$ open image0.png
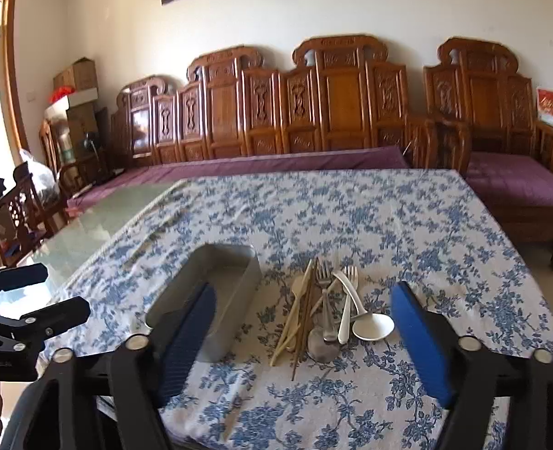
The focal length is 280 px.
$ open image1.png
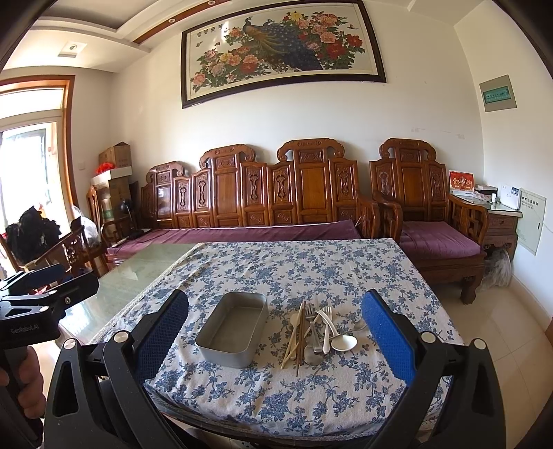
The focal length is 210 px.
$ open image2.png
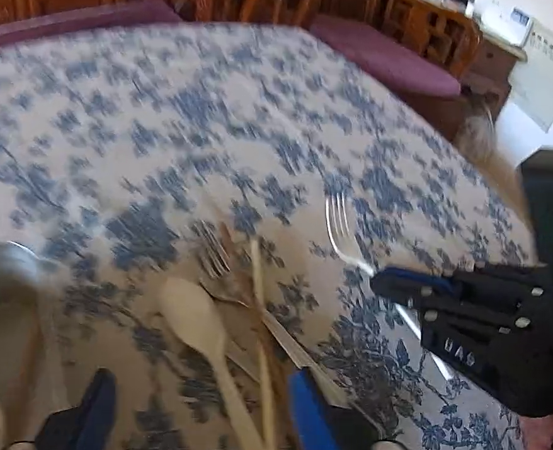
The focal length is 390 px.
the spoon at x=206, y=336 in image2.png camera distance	7.9 in
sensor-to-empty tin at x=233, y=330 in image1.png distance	19.2 in
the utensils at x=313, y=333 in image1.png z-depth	17.5 in
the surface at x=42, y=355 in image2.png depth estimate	7.0 in
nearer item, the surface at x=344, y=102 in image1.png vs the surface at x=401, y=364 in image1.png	the surface at x=401, y=364 in image1.png
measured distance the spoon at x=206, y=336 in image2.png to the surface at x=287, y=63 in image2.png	18.3 in
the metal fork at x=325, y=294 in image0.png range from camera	16.4 in
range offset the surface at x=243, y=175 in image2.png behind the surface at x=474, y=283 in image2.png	4.3 in
